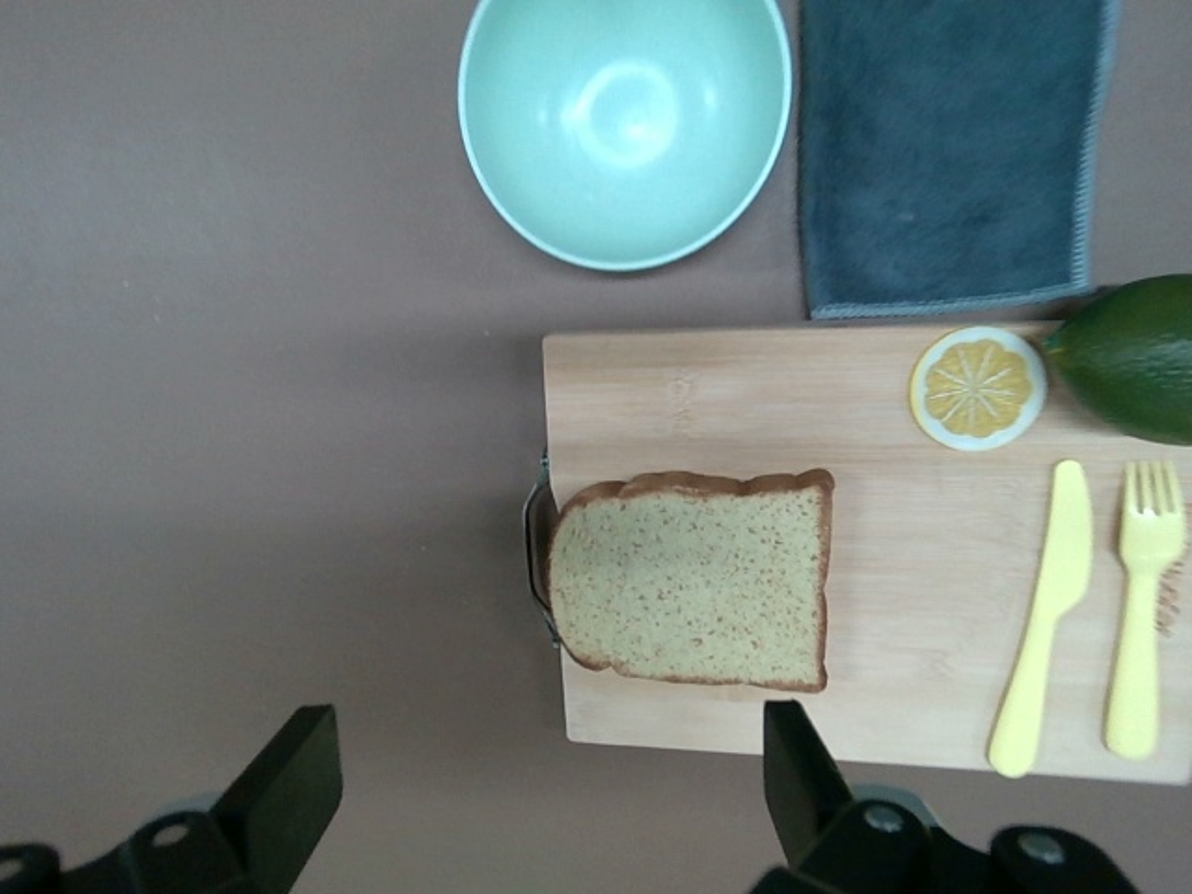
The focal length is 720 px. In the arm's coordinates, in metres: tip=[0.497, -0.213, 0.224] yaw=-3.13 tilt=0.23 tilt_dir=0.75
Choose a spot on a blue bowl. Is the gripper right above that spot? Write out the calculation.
Blue bowl: pixel (623, 121)
Spot straight below the gripper: (647, 454)
Error right in the image: about -0.013 m
Error up in the image: about 0.158 m
Image right, in the arm's axes = (cos(yaw), sin(yaw)) = (cos(-3.13), sin(-3.13)) = (-1.000, -0.012)
Image up, in the arm's axes = (-sin(yaw), cos(yaw)) = (0.012, -1.000)
Move = error right * image right + error up * image up = -0.013 * (-1.000, -0.012) + 0.158 * (0.012, -1.000) = (0.015, -0.158) m
Goal = tip + move = (0.497, -0.213) + (0.015, -0.158) = (0.512, -0.371) m
Length of the move = sqrt(0.015^2 + (-0.158)^2) = 0.159 m
Lined up (within 0.02 m)? 0.159 >= 0.02, so no
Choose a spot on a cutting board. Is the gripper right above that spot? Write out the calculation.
Cutting board: pixel (937, 526)
Spot straight below the gripper: (647, 454)
Error right in the image: about 0.145 m
Error up in the image: about -0.031 m
Image right, in the arm's axes = (cos(yaw), sin(yaw)) = (cos(-3.13), sin(-3.13)) = (-1.000, -0.012)
Image up, in the arm's axes = (-sin(yaw), cos(yaw)) = (0.012, -1.000)
Move = error right * image right + error up * image up = 0.145 * (-1.000, -0.012) + (-0.031) * (0.012, -1.000) = (-0.145, 0.029) m
Goal = tip + move = (0.497, -0.213) + (-0.145, 0.029) = (0.352, -0.184) m
Length of the move = sqrt((-0.145)^2 + 0.029^2) = 0.148 m
Lined up (within 0.02 m)? 0.148 >= 0.02, so no
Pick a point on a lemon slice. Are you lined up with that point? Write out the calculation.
Lemon slice: pixel (978, 382)
Spot straight below the gripper: (647, 454)
Error right in the image: about 0.152 m
Error up in the image: about 0.042 m
Image right, in the arm's axes = (cos(yaw), sin(yaw)) = (cos(-3.13), sin(-3.13)) = (-1.000, -0.012)
Image up, in the arm's axes = (-sin(yaw), cos(yaw)) = (0.012, -1.000)
Move = error right * image right + error up * image up = 0.152 * (-1.000, -0.012) + 0.042 * (0.012, -1.000) = (-0.151, -0.044) m
Goal = tip + move = (0.497, -0.213) + (-0.151, -0.044) = (0.346, -0.257) m
Length of the move = sqrt((-0.151)^2 + (-0.044)^2) = 0.157 m
Lined up (within 0.02 m)? 0.157 >= 0.02, so no
